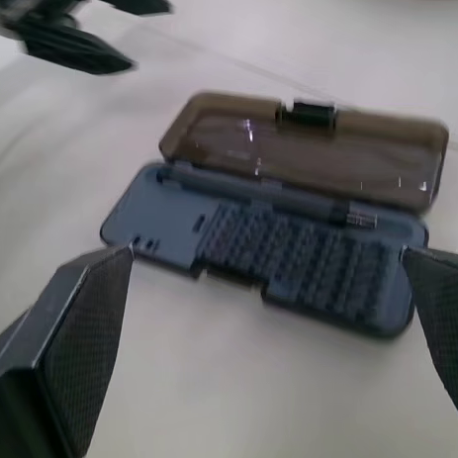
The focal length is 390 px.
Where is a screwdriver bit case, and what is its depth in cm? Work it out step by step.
Location: (299, 202)
Edges: (138, 174), (426, 232)
Span in the image = sqrt((426 - 138)**2 + (232 - 174)**2) = 294 px
Actual span ~ 20.4 cm
Distance = focal length * actual span / span in the image = 390 * 20.4 / 294 = 27.1 cm
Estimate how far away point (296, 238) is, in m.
0.24
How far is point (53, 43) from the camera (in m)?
0.28
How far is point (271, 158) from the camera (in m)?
0.30
